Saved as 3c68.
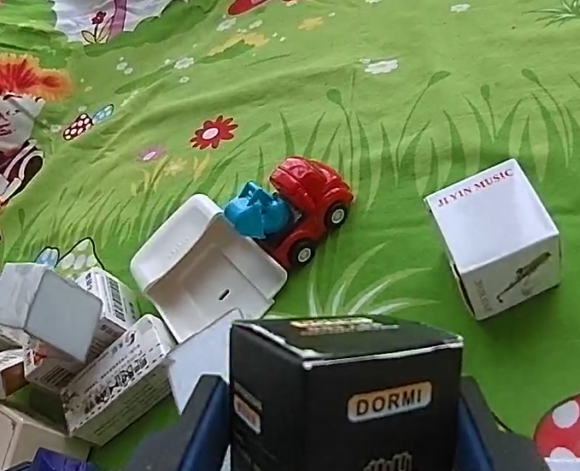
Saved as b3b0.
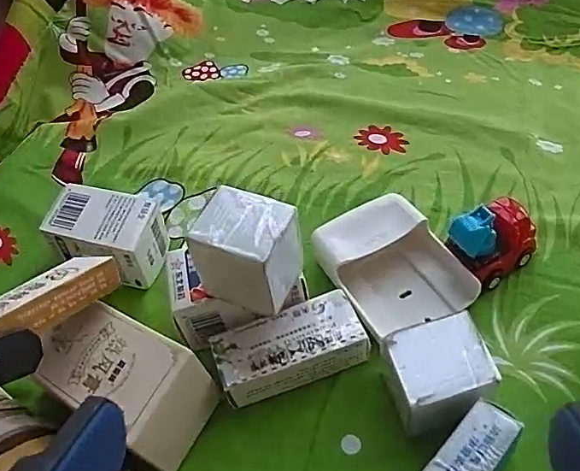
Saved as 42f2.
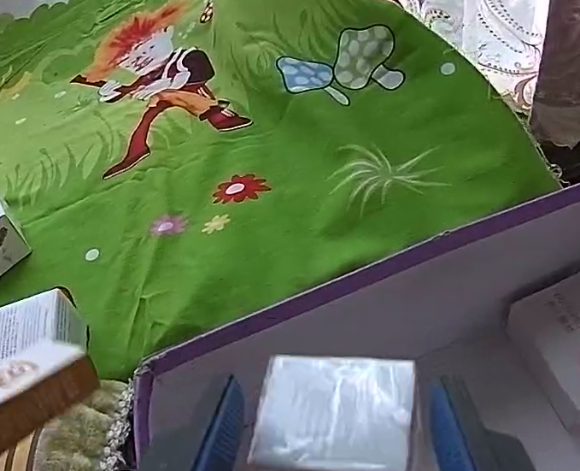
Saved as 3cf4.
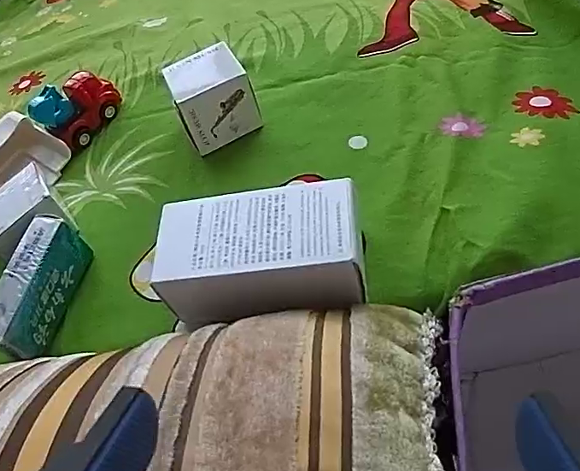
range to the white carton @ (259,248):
20.3 centimeters
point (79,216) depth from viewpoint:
29.1 centimeters
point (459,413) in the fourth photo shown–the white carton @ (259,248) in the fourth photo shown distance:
9.7 centimeters
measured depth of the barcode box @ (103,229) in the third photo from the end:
29.4 centimeters
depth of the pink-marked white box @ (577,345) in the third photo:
29.0 centimeters
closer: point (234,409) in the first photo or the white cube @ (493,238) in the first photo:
point (234,409) in the first photo
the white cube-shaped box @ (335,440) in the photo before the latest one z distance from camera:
9.9 centimeters
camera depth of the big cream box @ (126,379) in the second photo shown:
21.7 centimeters
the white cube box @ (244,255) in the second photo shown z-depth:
21.4 centimeters
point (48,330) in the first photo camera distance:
22.6 centimeters
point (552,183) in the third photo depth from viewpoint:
30.0 centimeters
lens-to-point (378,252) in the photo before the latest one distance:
27.9 centimeters
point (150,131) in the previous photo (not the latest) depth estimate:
40.8 centimeters
